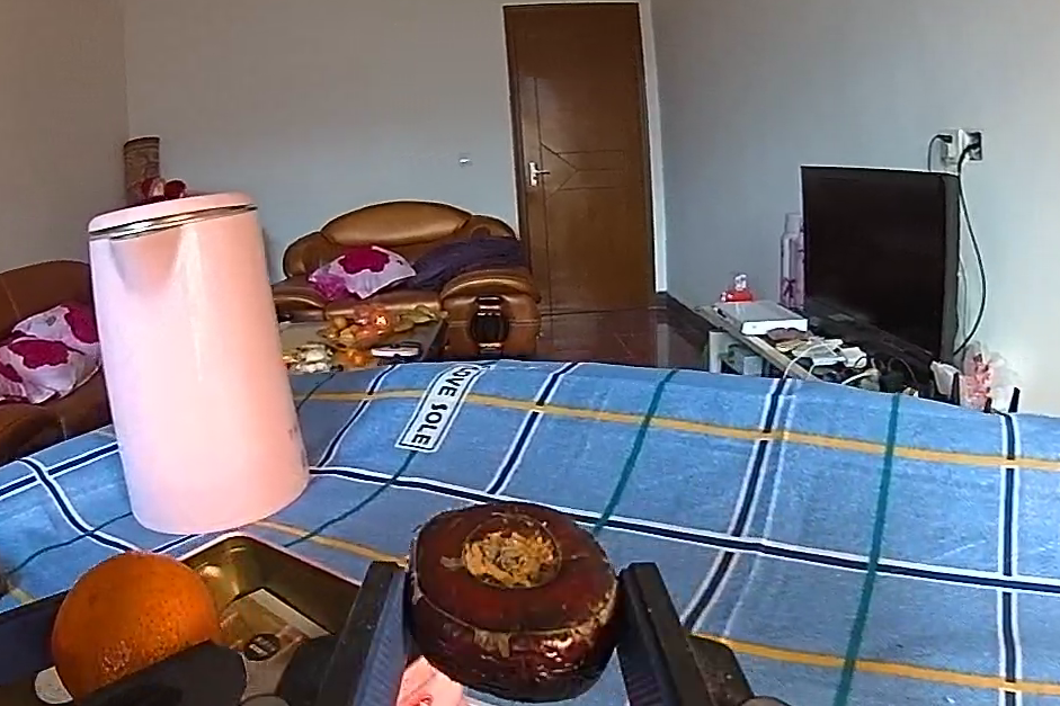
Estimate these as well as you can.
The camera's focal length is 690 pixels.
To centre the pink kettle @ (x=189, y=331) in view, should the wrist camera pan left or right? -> left
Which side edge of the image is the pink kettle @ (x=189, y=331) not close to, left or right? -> right
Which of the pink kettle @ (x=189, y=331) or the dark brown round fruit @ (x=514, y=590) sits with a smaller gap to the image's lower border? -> the dark brown round fruit
